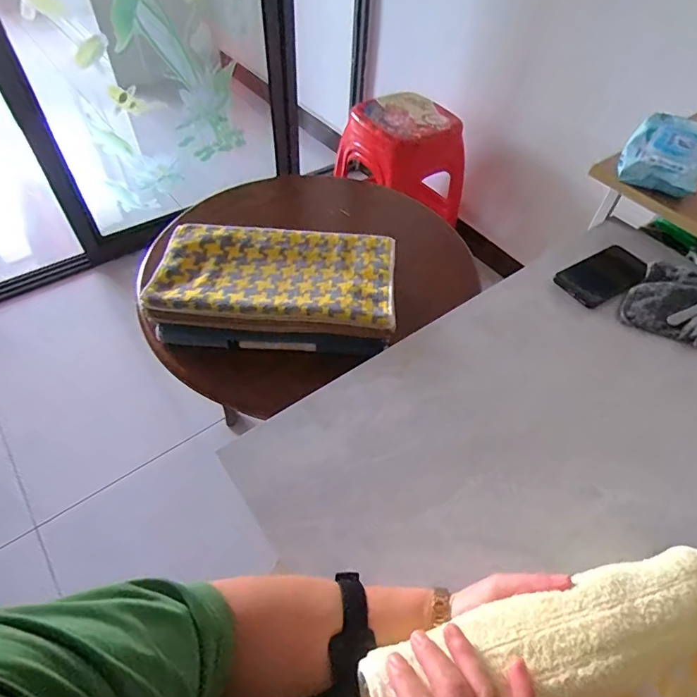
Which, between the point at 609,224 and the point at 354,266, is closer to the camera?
the point at 354,266

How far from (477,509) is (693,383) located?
346 mm

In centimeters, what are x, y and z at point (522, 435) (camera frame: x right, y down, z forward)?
(20.1, 10.0, 51.2)

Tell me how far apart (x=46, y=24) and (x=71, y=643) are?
4.656 feet

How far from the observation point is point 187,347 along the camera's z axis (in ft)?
2.088

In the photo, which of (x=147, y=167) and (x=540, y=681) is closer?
(x=540, y=681)

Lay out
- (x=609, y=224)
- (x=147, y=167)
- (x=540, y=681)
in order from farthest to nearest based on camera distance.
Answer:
(x=147, y=167)
(x=609, y=224)
(x=540, y=681)

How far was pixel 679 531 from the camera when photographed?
0.460 m

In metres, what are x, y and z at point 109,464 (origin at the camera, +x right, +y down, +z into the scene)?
(-0.918, 0.447, 1.766)

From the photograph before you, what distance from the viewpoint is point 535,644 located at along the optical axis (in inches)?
12.23

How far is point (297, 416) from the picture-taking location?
0.519 metres

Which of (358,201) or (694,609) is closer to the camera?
(694,609)

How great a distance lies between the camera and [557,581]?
1.141 feet

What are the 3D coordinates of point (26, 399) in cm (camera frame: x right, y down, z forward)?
(-103.4, 16.4, 148.1)

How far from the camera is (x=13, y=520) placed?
1.638 m

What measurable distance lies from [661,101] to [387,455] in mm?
1248

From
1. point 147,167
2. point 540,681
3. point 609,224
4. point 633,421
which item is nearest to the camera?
point 540,681

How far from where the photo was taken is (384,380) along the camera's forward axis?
1.817 ft

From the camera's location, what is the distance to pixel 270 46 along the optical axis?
1.424 metres

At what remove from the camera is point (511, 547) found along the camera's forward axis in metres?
0.452

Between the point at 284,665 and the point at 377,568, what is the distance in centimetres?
13.1

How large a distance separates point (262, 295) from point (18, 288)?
3.283 feet

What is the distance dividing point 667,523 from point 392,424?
306 mm
